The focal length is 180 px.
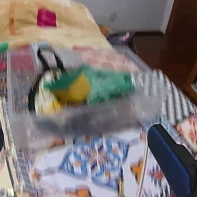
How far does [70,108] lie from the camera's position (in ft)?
0.702

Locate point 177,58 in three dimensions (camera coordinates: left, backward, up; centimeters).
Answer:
(-95.6, -193.4, 44.3)

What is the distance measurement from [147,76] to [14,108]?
249 mm

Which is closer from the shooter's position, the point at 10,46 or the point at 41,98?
the point at 41,98

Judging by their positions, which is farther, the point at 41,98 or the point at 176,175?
the point at 41,98

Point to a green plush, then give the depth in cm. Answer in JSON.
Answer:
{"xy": [106, 82], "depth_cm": 25.1}

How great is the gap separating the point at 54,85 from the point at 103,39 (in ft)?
1.865

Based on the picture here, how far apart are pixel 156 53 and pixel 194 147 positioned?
1.763 metres

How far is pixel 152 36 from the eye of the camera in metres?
2.237

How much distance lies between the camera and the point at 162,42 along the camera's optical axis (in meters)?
2.182

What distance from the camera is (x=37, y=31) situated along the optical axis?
595 mm

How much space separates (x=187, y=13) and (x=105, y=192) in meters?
2.186

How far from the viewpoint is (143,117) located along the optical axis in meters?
0.317

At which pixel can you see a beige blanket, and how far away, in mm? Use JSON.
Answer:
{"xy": [32, 24], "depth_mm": 625}

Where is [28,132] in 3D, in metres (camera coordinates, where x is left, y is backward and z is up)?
(0.087, -0.209, -0.044)

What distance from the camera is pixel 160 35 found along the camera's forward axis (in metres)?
2.273

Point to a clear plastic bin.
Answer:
[75, 91]

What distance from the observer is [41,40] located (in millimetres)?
561

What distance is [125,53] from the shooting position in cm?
38.9

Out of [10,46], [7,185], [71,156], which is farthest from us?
[10,46]
